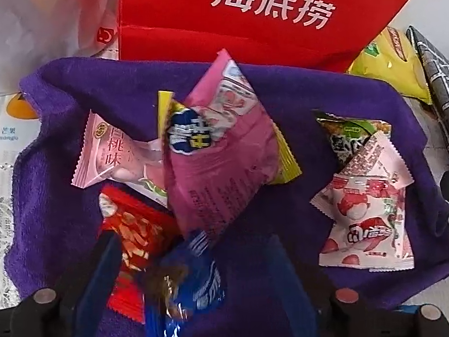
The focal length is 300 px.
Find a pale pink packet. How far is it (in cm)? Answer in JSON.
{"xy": [213, 182], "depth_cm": 17.1}
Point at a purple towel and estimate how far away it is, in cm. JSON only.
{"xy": [56, 217], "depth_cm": 15.7}
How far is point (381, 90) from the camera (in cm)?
27.3
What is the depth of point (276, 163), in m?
0.196
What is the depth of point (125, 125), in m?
0.224
